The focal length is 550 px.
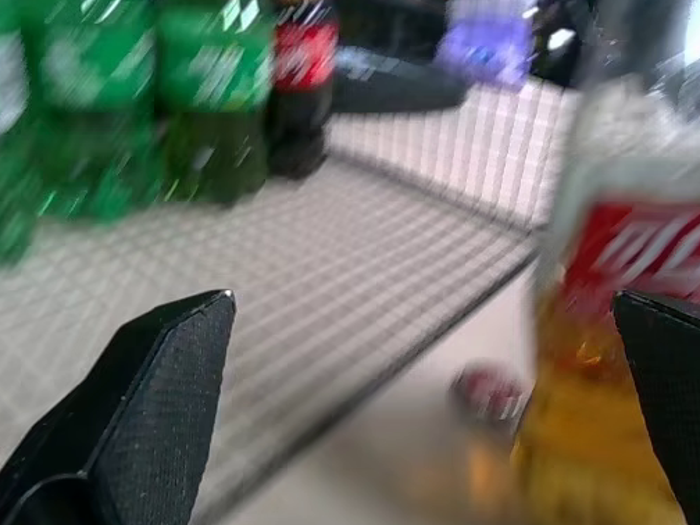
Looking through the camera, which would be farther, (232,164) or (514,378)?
(232,164)

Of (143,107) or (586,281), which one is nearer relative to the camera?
(586,281)

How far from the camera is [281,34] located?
31.1 centimetres

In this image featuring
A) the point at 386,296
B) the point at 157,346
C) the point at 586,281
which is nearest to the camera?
the point at 157,346

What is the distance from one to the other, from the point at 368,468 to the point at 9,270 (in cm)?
18.4

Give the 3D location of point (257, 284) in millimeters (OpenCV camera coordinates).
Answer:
(-43, 10, 260)

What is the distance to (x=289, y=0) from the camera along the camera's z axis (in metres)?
0.309

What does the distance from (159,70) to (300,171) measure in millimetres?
115

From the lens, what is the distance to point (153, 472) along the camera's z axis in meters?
0.068

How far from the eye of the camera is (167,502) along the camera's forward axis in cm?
7.2

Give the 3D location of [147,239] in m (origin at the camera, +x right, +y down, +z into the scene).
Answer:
(-0.103, -0.012, 0.284)

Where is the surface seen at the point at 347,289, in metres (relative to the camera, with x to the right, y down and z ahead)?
(-0.001, 0.013, 0.263)

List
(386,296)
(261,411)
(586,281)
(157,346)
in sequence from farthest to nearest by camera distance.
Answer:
1. (386,296)
2. (261,411)
3. (586,281)
4. (157,346)

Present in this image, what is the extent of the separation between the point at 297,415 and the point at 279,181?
20.8cm

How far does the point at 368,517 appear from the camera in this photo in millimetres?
160

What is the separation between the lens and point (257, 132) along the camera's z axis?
304 millimetres

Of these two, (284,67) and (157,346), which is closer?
(157,346)

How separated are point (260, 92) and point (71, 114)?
9.1cm

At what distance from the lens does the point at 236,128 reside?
0.963 feet

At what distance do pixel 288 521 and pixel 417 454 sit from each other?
0.158ft

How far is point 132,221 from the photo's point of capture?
0.297m

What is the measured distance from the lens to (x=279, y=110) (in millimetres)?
336

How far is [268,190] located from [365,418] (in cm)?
19.7
